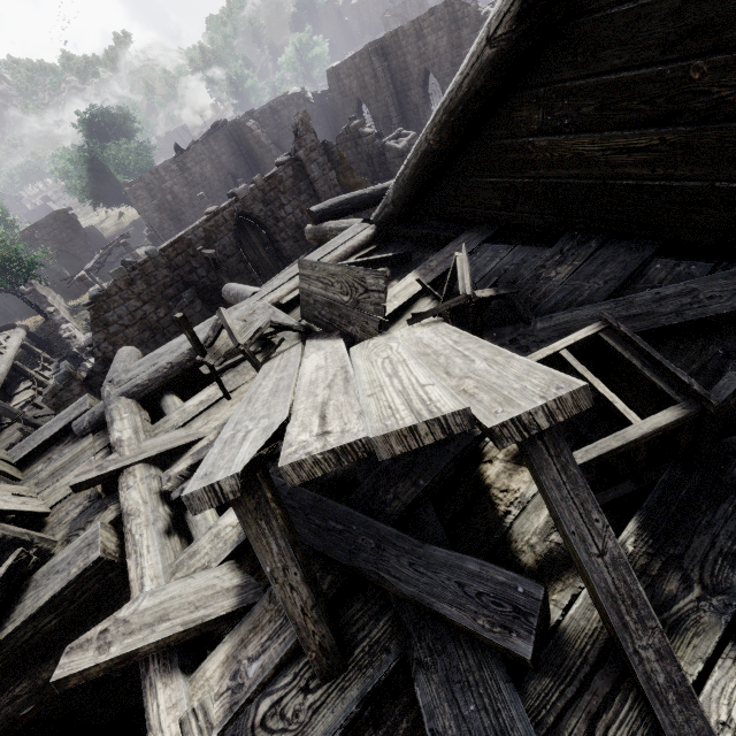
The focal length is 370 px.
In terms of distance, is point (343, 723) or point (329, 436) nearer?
point (329, 436)

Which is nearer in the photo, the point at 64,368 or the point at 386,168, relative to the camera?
the point at 64,368

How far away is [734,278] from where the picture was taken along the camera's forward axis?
7.41ft

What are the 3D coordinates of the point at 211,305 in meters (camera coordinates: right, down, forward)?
(-7.00, -2.80, 16.42)

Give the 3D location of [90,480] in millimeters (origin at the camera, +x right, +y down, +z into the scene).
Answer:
(-2484, 1003, 3291)

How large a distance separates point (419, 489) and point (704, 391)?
4.42 feet

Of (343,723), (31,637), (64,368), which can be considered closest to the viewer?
(343,723)

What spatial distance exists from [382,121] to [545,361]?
37.1 m

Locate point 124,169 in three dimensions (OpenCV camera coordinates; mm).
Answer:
(-26355, -21495, 39875)

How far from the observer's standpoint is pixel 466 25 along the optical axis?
73.8 feet

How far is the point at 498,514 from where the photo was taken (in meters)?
1.94

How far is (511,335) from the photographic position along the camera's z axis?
101 inches

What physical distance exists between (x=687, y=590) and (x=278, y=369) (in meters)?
2.54

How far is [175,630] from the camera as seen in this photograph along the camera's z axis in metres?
2.04

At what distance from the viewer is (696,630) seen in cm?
129

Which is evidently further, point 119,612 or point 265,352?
point 265,352

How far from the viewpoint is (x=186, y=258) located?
1524 centimetres

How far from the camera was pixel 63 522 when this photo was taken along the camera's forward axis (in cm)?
341

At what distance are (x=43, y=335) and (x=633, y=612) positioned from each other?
33.2 m

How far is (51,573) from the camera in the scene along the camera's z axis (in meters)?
2.86

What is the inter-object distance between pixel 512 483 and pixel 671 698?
3.18ft

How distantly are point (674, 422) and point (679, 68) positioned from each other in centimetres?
234

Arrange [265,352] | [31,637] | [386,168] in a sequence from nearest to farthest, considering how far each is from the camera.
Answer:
1. [31,637]
2. [265,352]
3. [386,168]
